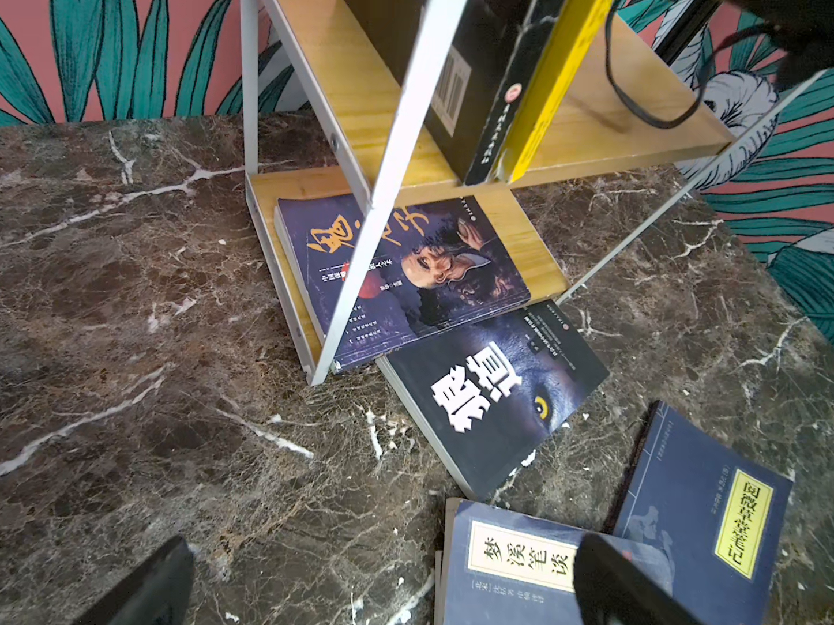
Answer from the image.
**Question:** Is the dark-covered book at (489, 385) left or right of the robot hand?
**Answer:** Right

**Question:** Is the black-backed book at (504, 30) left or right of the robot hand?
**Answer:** Right

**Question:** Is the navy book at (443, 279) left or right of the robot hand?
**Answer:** Right

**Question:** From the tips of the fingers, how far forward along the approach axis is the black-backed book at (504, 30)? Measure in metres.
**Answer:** Roughly 0.092m

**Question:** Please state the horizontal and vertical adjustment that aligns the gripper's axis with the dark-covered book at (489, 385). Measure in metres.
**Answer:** 0.107m to the right, 0.116m down

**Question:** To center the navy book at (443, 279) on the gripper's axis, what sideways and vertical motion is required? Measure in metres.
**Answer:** 0.063m to the right, 0.031m down

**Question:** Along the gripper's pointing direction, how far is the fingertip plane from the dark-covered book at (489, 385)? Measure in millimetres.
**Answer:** Roughly 243mm

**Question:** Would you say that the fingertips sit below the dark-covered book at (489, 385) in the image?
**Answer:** Yes

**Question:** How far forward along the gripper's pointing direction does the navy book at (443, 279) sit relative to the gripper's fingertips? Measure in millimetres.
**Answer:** Roughly 280mm

